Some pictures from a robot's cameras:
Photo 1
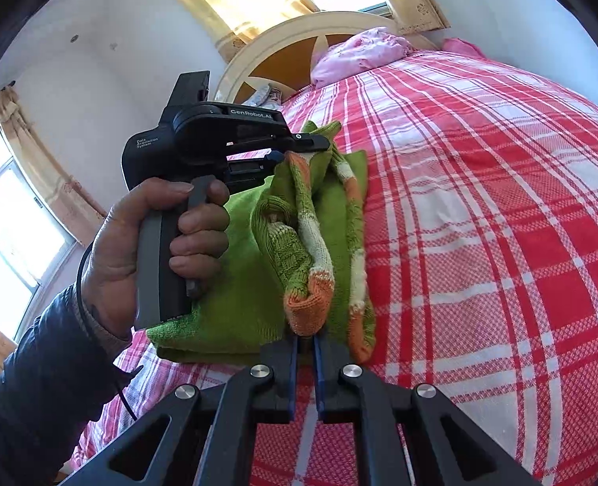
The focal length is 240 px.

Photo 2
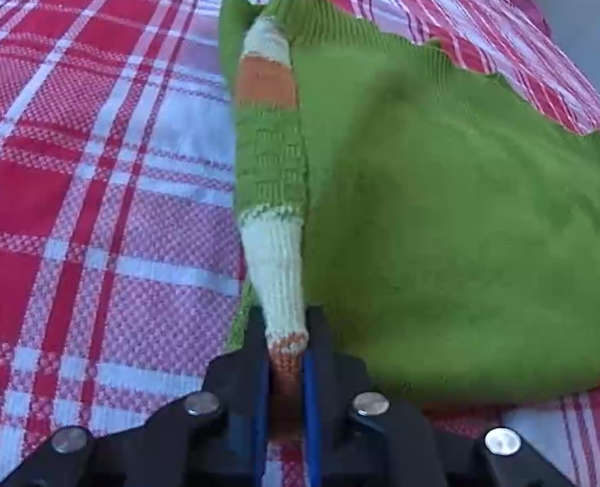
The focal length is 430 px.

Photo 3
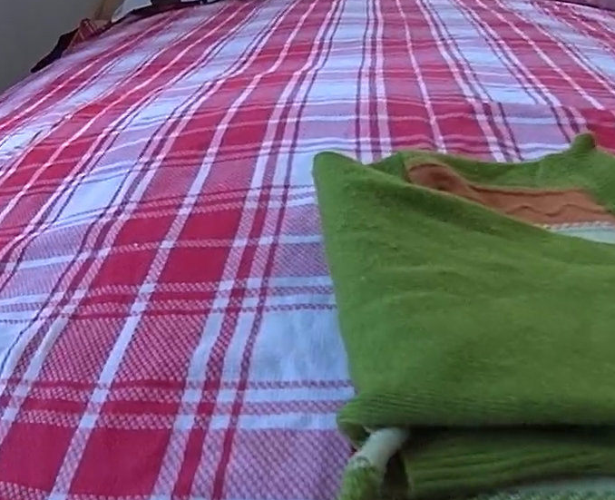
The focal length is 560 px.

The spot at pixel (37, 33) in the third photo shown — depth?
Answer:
1699 millimetres
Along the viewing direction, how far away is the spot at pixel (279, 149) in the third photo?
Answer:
395 millimetres
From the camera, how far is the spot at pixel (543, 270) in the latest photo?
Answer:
220 millimetres
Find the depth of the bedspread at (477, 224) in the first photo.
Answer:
129 millimetres
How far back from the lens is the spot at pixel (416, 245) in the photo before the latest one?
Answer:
157 millimetres
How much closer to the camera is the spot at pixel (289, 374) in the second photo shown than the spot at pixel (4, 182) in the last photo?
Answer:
341 millimetres
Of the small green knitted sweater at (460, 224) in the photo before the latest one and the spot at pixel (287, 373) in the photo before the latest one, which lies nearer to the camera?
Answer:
the spot at pixel (287, 373) in the photo before the latest one
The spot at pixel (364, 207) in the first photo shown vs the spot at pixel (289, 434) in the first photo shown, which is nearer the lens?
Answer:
the spot at pixel (289, 434) in the first photo shown
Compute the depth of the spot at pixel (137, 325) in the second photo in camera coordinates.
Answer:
118 millimetres
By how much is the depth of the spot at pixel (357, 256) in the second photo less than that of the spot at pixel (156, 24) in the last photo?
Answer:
987 millimetres
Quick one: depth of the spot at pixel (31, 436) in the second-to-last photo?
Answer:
86 millimetres
